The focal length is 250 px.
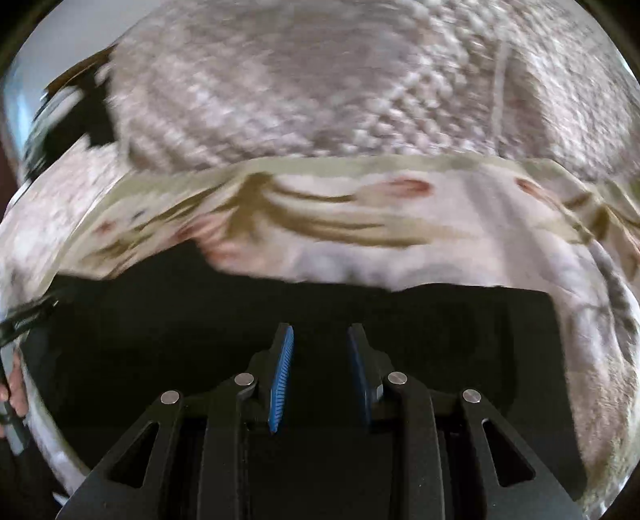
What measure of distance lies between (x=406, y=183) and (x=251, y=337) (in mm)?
245

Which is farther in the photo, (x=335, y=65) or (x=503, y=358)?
(x=335, y=65)

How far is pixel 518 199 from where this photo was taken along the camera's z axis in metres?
0.220

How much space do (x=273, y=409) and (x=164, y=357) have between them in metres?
0.132

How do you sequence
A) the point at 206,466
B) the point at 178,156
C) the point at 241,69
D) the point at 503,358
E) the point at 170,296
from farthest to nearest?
the point at 178,156
the point at 241,69
the point at 170,296
the point at 503,358
the point at 206,466

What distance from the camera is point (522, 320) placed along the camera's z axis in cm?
11.6

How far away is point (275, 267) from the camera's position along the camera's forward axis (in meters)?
0.216

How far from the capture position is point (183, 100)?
361 mm

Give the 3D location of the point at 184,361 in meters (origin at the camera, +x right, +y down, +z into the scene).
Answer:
(-0.095, 0.070, 0.145)

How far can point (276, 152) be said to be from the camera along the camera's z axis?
0.407 metres

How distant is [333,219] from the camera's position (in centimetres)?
25.4

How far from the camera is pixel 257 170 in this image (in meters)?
0.343

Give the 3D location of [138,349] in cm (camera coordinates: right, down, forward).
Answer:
(-14.8, 7.1, 15.4)

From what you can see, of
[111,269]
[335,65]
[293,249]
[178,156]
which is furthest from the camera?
[178,156]

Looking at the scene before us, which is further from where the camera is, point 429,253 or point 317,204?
point 317,204

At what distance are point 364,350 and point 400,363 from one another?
0.147ft

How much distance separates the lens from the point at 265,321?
161 millimetres

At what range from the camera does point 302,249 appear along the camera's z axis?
225 mm

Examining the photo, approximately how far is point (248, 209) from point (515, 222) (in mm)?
306

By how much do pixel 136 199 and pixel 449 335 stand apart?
1.717 ft

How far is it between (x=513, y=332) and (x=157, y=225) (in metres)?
0.411

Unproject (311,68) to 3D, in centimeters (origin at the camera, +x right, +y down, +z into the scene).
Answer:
(-1.3, -31.3, 31.7)

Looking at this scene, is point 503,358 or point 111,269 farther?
point 111,269
